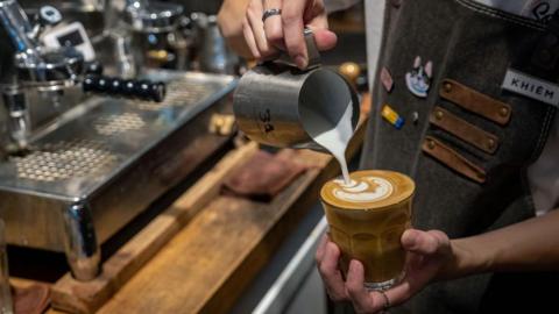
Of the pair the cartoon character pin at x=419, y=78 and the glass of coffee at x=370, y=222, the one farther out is the cartoon character pin.
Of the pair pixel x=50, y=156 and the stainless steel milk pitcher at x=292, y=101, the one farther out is pixel x=50, y=156.
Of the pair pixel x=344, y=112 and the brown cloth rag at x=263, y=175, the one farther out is the brown cloth rag at x=263, y=175.
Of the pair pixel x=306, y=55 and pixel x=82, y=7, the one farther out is pixel x=82, y=7.
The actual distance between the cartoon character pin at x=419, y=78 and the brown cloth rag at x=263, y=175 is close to 28 cm.
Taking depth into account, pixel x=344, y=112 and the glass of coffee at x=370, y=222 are 16 cm apart.
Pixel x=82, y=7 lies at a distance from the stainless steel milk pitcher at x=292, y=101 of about 49 cm.
